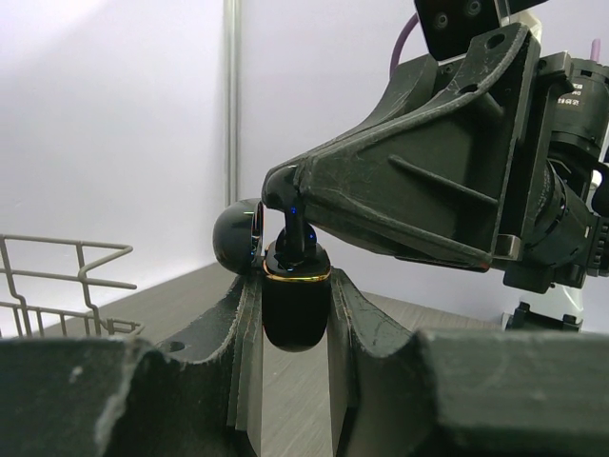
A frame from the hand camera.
Q1. Report the depth value at the charging case at (296,308). (Unit: millimeters) A rough figure will do.
A1. 119

Q2. Give me the range from the camera to the earbud at (296,243). (Unit: millimeters) A rough figure will do.
A2. 119

Q3. Tell me the distance between the charging case at (296,308) and the earbud at (296,243). (Unit: millimeters) A rough figure will do.
A3. 21

Q4. At what distance from the camera does the surface at (214,190) appear in millimeters? A rough figure will do.
A4. 1011

Q5. Estimate the distance that separates the surface at (146,246) and the surface at (36,78). (Unit: millimeters) A rough figure will do.
A5. 382

Q6. Quick check: how far is the surface at (214,190) from the surface at (44,109) in millimeters? A rough figure will do.
A6. 445

Q7. Estimate the camera's range to the surface at (44,109). (Unit: millimeters) A rough figure will do.
A7. 623

